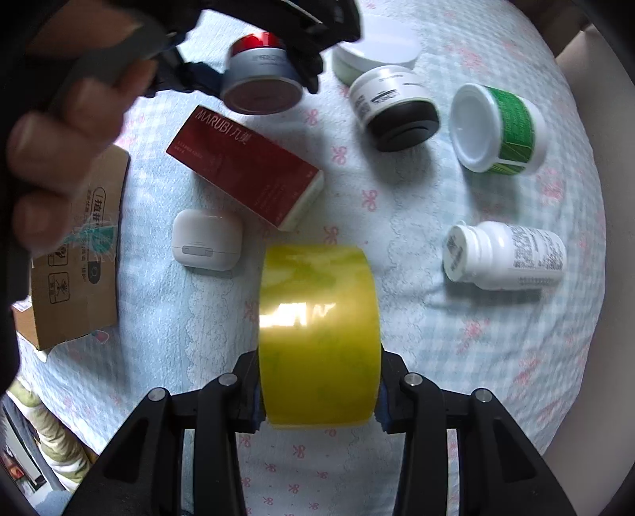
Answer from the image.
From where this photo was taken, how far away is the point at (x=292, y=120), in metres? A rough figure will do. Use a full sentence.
The distance from the camera to the point at (x=292, y=120) is 0.15 m.

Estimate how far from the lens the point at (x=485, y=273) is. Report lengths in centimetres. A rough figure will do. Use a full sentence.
Measured from the camera, the point at (x=485, y=273) is 12 cm away.

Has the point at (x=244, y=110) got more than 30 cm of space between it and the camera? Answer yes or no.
No

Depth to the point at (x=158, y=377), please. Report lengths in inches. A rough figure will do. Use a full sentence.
Along the camera's viewing axis, the point at (x=158, y=377) is 7 in out.

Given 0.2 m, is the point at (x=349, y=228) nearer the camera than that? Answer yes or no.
Yes

